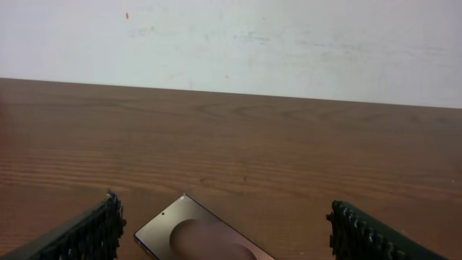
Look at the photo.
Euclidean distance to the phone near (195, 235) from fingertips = 18.5cm.
